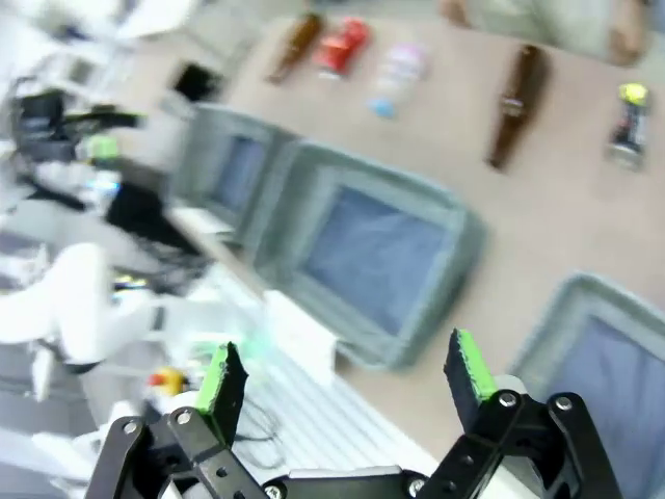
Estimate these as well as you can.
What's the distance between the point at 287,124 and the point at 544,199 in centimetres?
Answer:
51.0cm
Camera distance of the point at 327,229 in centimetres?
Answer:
59.7cm
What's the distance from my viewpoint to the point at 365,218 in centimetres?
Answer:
56.2cm
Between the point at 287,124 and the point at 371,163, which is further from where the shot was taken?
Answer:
The point at 287,124
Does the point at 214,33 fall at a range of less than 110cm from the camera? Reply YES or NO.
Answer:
NO
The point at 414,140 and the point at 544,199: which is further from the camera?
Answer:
The point at 414,140
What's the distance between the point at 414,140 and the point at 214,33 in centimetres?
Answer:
270.8cm
